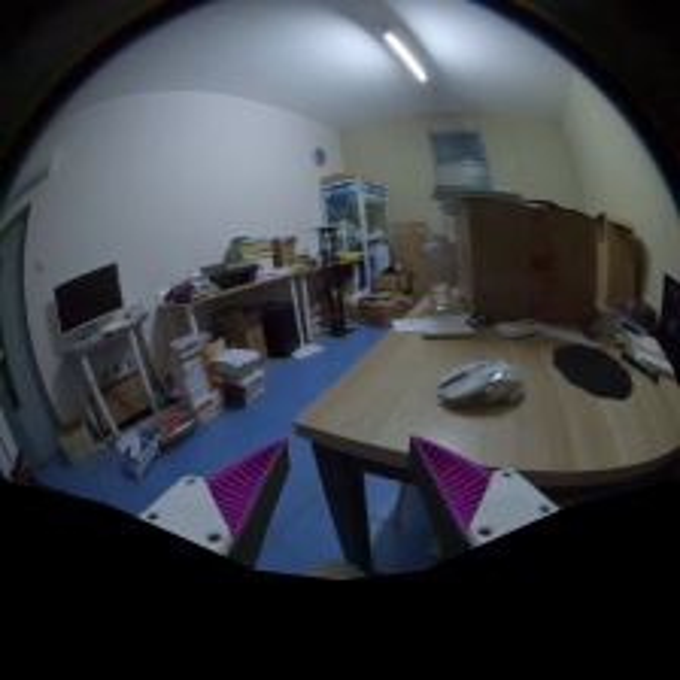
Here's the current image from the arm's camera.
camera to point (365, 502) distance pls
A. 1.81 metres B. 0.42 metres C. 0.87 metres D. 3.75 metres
B. 0.42 metres
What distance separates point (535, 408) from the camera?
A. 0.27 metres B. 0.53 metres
A. 0.27 metres
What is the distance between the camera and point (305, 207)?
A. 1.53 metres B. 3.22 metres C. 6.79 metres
B. 3.22 metres
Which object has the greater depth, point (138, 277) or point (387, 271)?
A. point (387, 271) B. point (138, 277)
A. point (387, 271)
